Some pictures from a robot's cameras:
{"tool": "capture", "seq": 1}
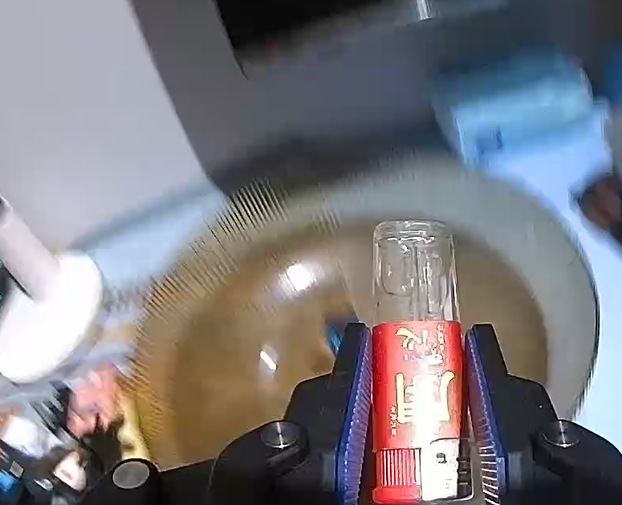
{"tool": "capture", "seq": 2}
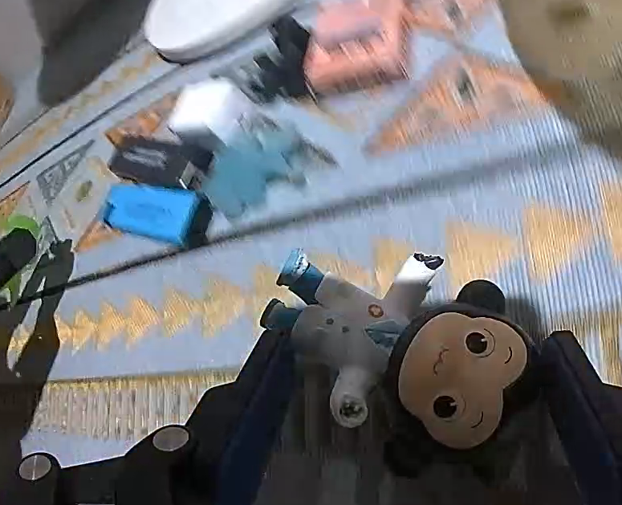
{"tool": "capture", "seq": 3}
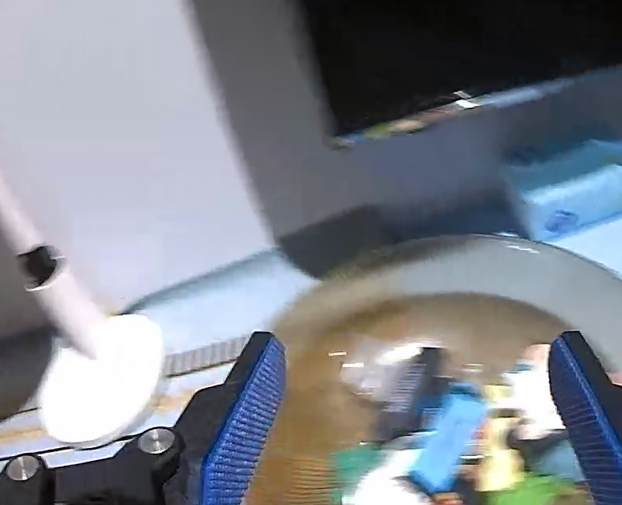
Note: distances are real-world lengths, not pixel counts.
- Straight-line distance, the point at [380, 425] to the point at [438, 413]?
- 4.3 centimetres
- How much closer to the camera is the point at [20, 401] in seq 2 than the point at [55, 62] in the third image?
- 9.8 centimetres
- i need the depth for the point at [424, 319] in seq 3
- 37.7 centimetres
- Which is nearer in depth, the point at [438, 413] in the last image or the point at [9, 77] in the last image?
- the point at [438, 413] in the last image
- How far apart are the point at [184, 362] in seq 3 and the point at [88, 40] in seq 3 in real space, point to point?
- 29.9 centimetres
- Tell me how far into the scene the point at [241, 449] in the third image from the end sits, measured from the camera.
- 8.4 centimetres
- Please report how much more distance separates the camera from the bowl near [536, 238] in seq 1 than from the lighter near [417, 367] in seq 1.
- 17.1 centimetres
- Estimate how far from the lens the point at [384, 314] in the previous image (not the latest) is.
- 12.8 centimetres
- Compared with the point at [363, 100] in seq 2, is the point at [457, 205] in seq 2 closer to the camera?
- yes
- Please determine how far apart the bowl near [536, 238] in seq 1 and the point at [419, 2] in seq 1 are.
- 17.5 centimetres
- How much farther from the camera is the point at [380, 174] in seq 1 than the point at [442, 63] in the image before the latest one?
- 16.5 centimetres
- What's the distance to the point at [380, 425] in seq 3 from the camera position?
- 31.8 centimetres
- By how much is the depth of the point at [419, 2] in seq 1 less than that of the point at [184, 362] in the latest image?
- 16.2 centimetres
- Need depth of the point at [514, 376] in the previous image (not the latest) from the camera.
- 9.8 centimetres
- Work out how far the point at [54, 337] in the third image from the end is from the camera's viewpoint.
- 42.2 centimetres
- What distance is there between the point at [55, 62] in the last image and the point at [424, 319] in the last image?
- 38.4 centimetres
